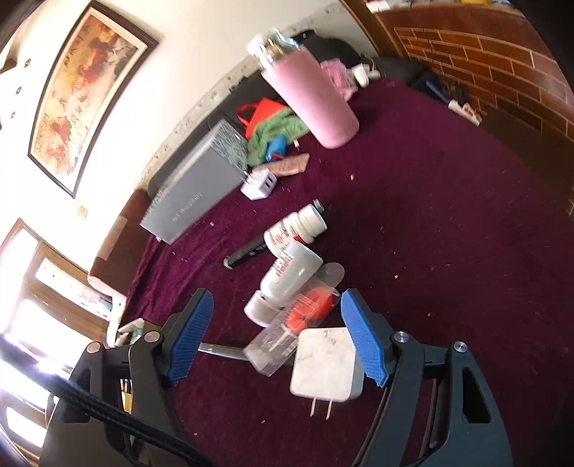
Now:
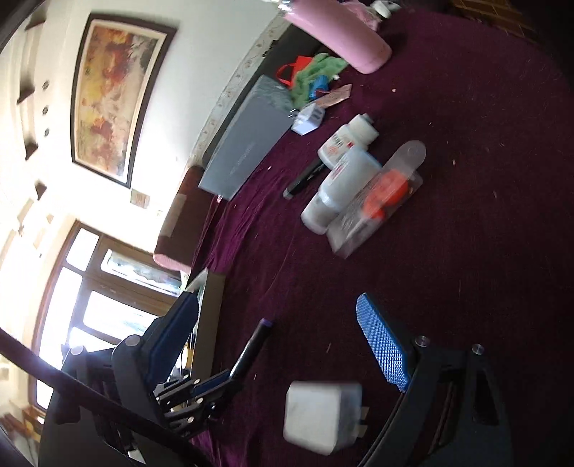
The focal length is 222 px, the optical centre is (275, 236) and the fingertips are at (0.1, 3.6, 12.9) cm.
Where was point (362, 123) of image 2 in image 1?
[312, 213]
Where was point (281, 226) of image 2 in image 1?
[219, 294]
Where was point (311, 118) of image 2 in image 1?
[262, 187]
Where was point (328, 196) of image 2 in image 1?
[268, 291]
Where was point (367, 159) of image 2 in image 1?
[310, 257]
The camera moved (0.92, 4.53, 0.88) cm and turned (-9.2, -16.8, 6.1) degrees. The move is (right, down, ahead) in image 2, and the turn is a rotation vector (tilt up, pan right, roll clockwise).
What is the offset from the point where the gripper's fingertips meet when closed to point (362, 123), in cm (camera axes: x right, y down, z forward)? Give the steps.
Match in image 1: (312, 213)
Lens distortion: too large to triangulate
Depth ≈ 16.5 cm
Right of the camera ≈ 7.6 cm
Down from the camera ≈ -9.9 cm
Offset = (right, down, depth) − fingertips = (7.6, -9.9, 16.5) − (0.1, 3.6, 12.9) = (7.5, -13.5, 3.6) cm
Between the fingers? no
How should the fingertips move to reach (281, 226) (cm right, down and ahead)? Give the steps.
Match in image 1: (219, 294)
Lens distortion: too large to triangulate
Depth ≈ 28.5 cm
Right of the camera = (x − centre x) × depth ÷ focal length = (281 − 275) × 28.5 ÷ 222 = 0.8 cm
Down from the camera = (y − centre y) × depth ÷ focal length = (226 − 236) × 28.5 ÷ 222 = -1.3 cm
Offset = (right, down, depth) − fingertips = (0.8, -1.3, 28.5) − (0.1, 3.6, 12.9) = (0.7, -4.9, 15.6) cm
Between the fingers? no
